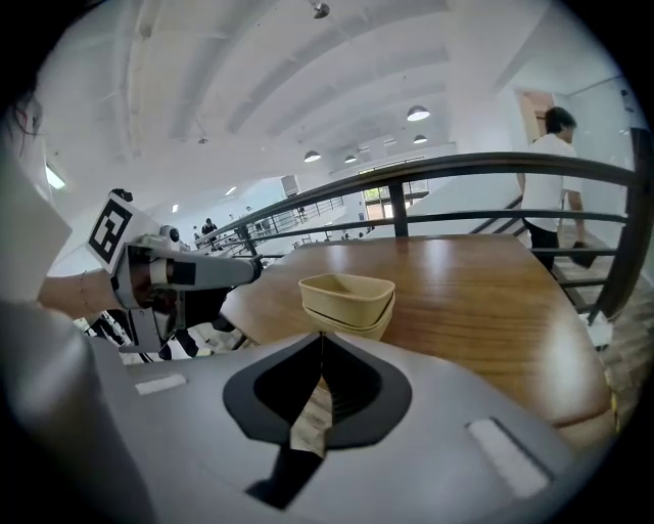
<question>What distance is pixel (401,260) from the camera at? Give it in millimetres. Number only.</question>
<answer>455</answer>
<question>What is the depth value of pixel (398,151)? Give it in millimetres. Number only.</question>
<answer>4633</answer>
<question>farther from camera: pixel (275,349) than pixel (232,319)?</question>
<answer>no</answer>
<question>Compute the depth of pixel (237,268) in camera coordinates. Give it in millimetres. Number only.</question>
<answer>136</answer>
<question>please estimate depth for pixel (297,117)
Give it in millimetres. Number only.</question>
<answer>3272</answer>
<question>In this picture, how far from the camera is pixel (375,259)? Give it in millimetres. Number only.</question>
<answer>508</answer>
